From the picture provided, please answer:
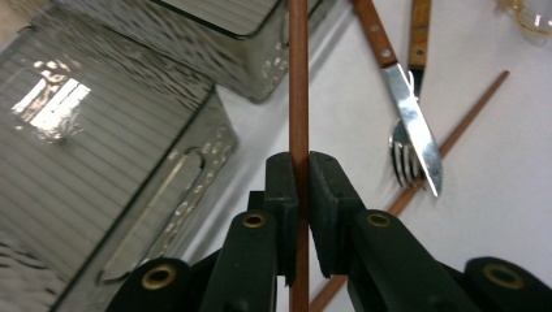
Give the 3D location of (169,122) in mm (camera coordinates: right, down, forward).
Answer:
(-86, -27, 230)

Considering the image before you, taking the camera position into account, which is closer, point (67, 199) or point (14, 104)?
point (67, 199)

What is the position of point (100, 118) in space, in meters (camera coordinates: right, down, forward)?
(-0.147, -0.032, 0.236)

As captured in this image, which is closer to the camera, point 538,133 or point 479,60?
point 538,133

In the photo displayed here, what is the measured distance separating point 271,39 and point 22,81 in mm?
241

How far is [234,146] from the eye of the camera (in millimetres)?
216

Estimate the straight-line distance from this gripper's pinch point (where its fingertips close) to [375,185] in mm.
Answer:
109

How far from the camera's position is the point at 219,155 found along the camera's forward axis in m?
0.196

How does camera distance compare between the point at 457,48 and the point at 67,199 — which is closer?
the point at 67,199

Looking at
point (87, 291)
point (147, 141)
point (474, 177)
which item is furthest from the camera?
point (147, 141)

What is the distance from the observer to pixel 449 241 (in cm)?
18.6

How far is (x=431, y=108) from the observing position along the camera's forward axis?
0.219 m

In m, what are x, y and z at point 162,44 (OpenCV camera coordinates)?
(-0.093, -0.091, 0.229)

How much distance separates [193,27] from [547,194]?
0.260 metres

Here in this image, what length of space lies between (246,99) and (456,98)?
167 millimetres

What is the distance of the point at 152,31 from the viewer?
217 millimetres

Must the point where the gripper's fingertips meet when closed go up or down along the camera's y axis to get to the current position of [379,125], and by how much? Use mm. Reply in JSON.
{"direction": "up", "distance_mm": 31}

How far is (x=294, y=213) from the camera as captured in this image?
0.075 meters

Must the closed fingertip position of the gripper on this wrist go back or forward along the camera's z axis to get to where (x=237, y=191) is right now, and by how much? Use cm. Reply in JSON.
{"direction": "forward", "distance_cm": 9.5}

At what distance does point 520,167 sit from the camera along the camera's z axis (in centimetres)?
19.9

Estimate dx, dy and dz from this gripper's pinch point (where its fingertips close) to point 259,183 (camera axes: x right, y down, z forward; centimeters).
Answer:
(-2.2, 1.3, 9.5)

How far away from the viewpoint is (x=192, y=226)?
20.1 cm

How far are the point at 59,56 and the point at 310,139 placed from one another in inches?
9.73

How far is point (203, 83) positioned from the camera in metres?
0.163

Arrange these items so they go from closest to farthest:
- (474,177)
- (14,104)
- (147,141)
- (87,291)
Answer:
1. (87,291)
2. (474,177)
3. (147,141)
4. (14,104)

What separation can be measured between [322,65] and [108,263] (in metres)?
0.205

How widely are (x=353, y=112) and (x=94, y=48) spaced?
0.701 feet
